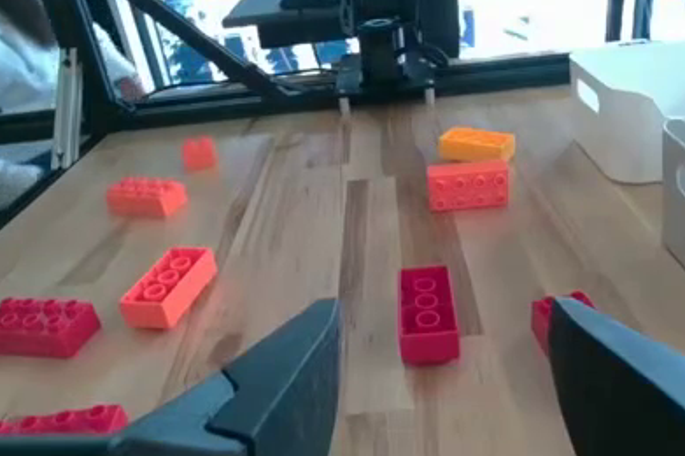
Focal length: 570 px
**Should I tell a person facing the camera to turn to their left from the yellow-orange block near x=466, y=144 to find the red block near x=34, y=327? Answer in JSON.**
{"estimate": "no"}

**If the yellow-orange block near x=466, y=144 were nudged slightly to the right in the image, would the gap between it and the red block near x=34, y=327 in the photo shrink? Answer in JSON.**
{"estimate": "no"}

